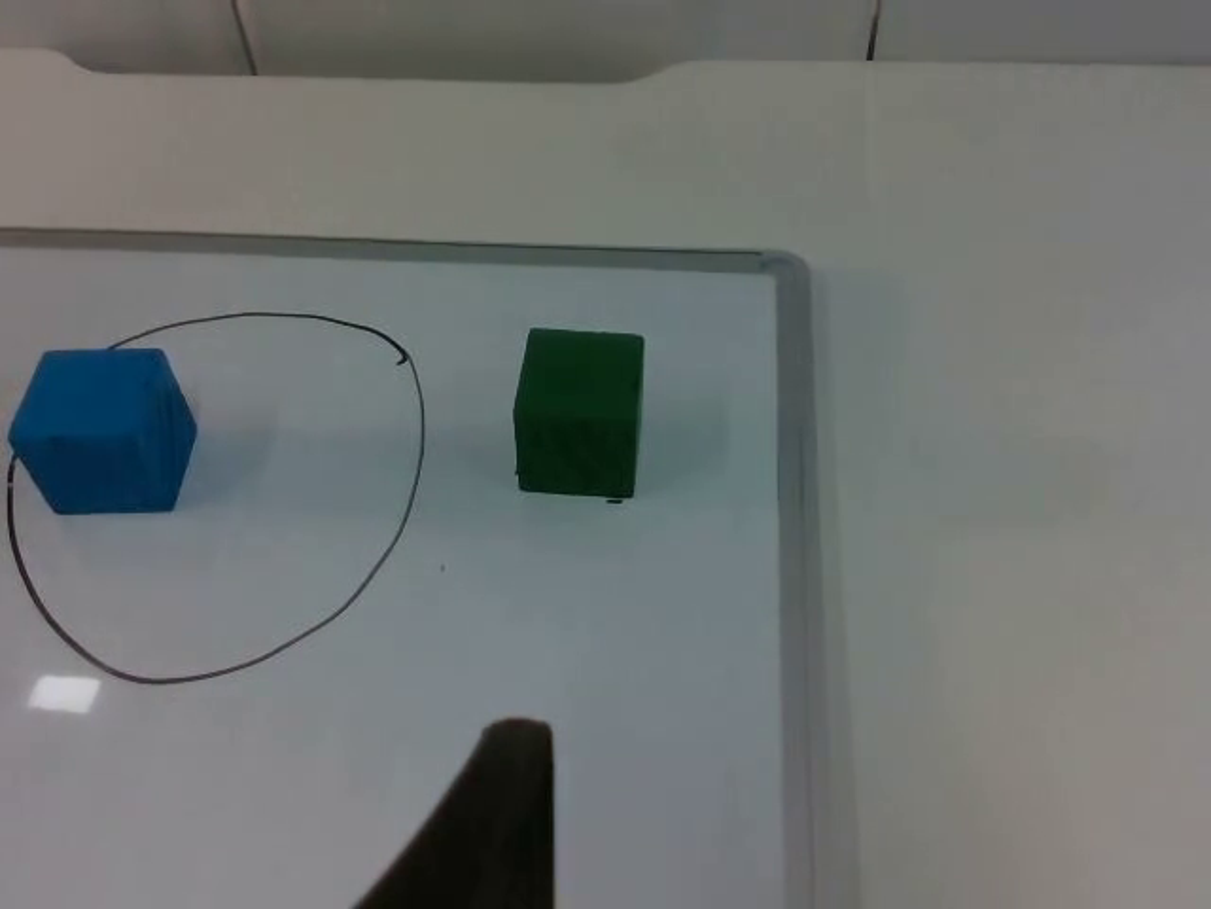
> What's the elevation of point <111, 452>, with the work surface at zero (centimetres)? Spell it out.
four centimetres
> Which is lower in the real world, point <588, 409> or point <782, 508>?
point <782, 508>
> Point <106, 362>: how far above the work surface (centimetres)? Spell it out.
six centimetres
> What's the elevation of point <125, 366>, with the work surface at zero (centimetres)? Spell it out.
six centimetres
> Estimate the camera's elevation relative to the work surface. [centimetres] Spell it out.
thirty-seven centimetres
